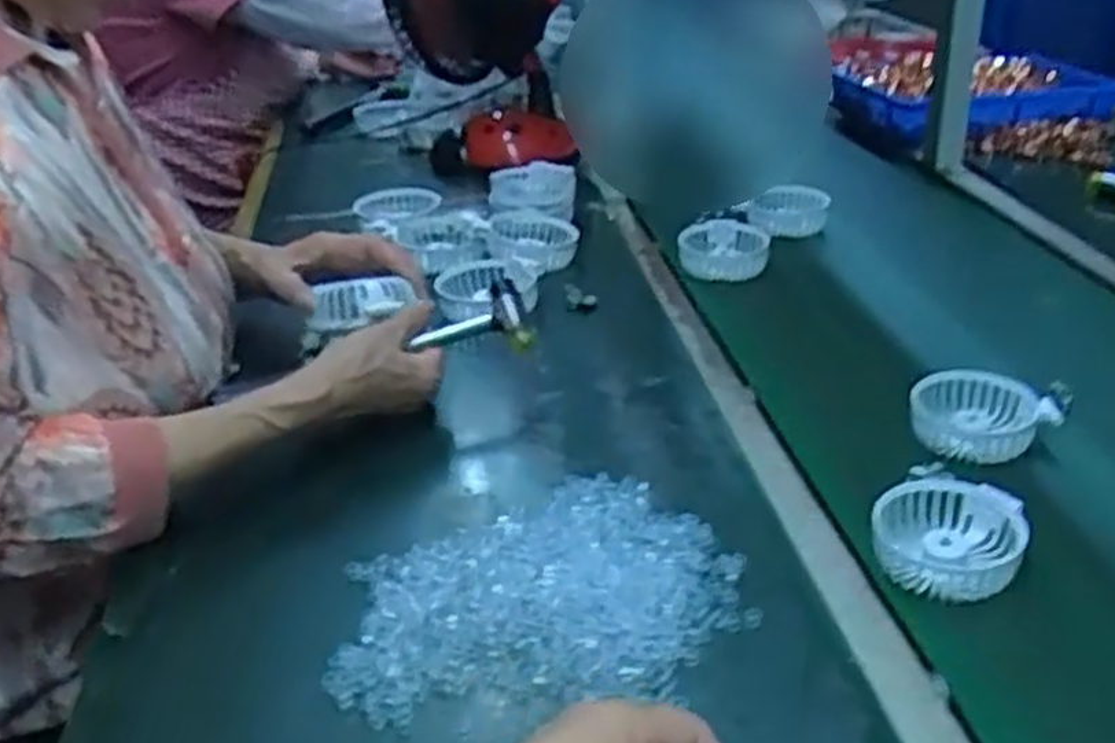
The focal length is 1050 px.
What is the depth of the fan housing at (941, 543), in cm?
64.7
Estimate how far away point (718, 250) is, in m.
1.042
